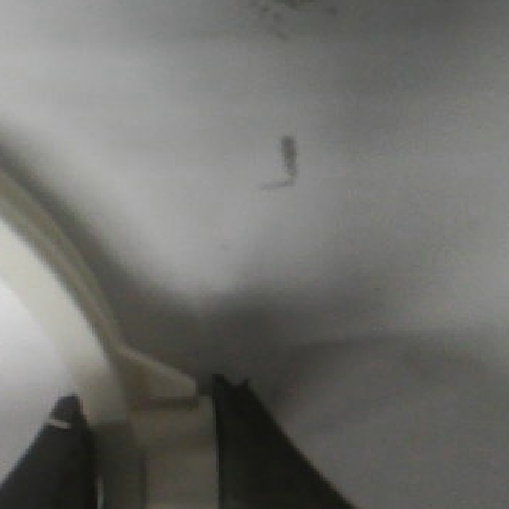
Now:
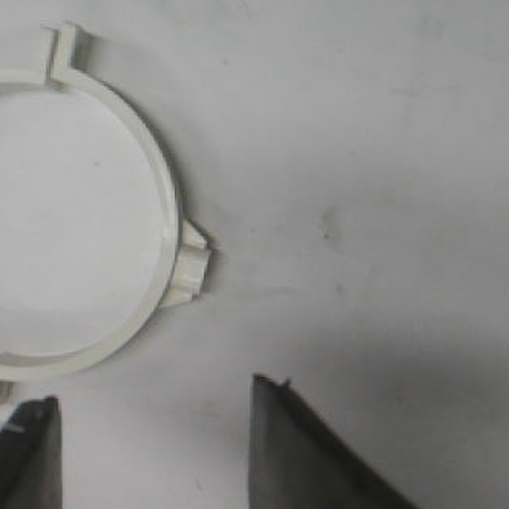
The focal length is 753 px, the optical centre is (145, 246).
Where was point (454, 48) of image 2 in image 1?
out of view
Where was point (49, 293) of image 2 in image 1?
out of view
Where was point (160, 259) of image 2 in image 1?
out of view
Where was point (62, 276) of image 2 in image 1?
out of view
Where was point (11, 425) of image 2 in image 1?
on the gripper
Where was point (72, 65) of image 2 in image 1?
out of view
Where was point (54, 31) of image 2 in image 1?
out of view
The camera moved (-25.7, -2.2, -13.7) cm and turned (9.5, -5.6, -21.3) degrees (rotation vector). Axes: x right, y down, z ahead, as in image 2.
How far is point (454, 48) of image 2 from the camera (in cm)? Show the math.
Same point in image 1: out of view, so can't triangulate
Depth: about 27.5 cm
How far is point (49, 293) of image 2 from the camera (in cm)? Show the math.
Same point in image 1: out of view, so can't triangulate
Depth: about 30.7 cm
